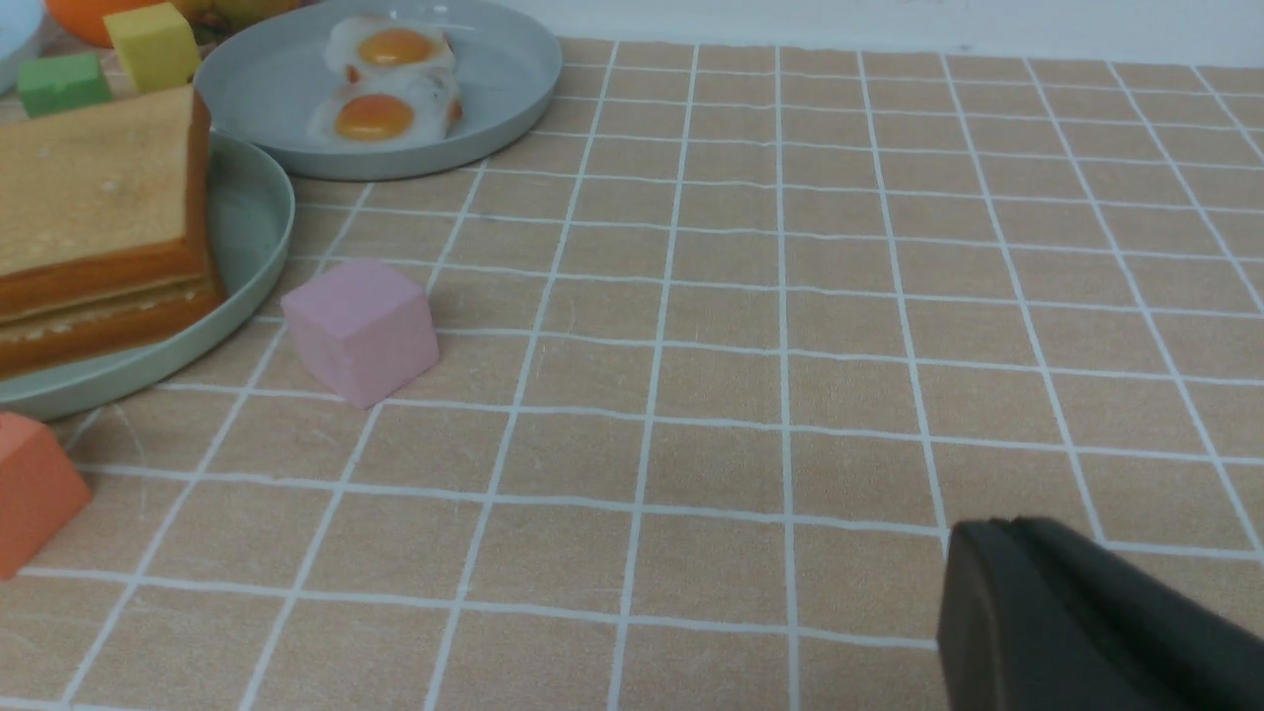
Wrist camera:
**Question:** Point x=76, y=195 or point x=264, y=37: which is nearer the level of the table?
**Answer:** Point x=264, y=37 is lower.

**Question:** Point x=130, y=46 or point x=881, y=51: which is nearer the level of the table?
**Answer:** Point x=881, y=51 is lower.

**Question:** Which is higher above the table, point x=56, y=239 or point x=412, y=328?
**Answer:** It's point x=56, y=239.

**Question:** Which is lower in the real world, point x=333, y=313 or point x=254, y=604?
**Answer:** It's point x=254, y=604.

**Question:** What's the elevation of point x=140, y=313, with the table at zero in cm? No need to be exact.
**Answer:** Its height is 2 cm.

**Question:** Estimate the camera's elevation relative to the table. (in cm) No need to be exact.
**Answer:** It's 23 cm up.

